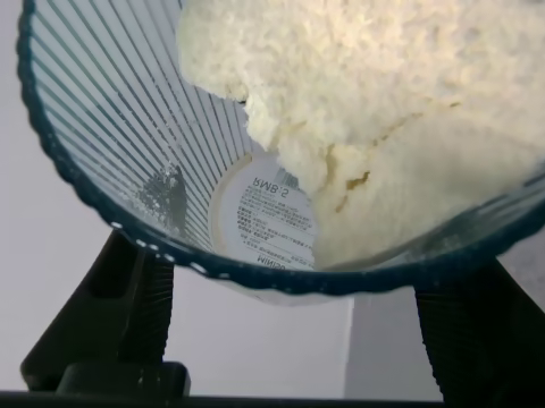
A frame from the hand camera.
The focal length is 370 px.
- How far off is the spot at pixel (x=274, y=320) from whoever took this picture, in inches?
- Roughly 27.7 in.
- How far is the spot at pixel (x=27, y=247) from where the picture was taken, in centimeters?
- Estimated at 49.4 cm.
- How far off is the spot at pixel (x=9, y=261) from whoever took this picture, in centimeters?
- About 49.2 cm.
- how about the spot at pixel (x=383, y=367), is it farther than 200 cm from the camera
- no
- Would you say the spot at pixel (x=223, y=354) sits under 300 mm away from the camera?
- no
